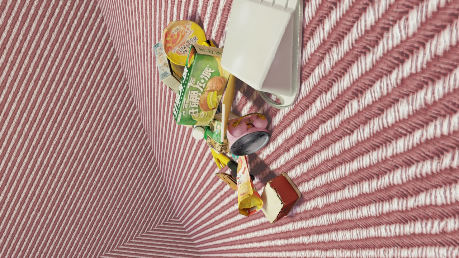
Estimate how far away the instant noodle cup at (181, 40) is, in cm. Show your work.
Edges: (197, 23), (168, 58)
Actual span ≈ 14.5 cm
Span in pixels = sqrt((197 - 168)^2 + (58 - 23)^2) = 45 px
Focal length ≈ 330 px
Depth = focal length * actual span / span in pixels = 330 * 14.5 / 45 = 106.3 cm
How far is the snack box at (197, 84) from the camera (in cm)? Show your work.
Edges: (213, 47), (191, 125)
Actual span ≈ 23.4 cm
Span in pixels = sqrt((213 - 191)^2 + (125 - 47)^2) = 81 px
Depth = focal length * actual span / span in pixels = 330 * 23.4 / 81 = 95.3 cm
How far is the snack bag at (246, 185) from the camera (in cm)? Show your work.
Edges: (238, 157), (258, 210)
Actual span ≈ 17.6 cm
Span in pixels = sqrt((258 - 238)^2 + (210 - 157)^2) = 57 px
Depth = focal length * actual span / span in pixels = 330 * 17.6 / 57 = 101.9 cm
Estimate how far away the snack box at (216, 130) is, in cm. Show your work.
Edges: (231, 111), (218, 153)
Actual span ≈ 13.9 cm
Span in pixels = sqrt((231 - 218)^2 + (153 - 111)^2) = 44 px
Depth = focal length * actual span / span in pixels = 330 * 13.9 / 44 = 104.2 cm
